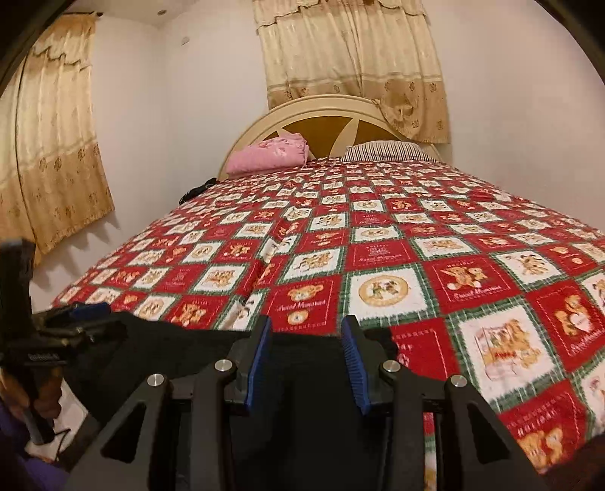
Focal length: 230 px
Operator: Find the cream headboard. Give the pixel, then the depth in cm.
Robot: <321, 110>, 155.5 centimeters
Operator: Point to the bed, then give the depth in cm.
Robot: <378, 234>, 38.9 centimeters
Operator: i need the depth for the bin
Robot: Not found
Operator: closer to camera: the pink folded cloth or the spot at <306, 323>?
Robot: The spot at <306, 323>
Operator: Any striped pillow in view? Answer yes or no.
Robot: Yes
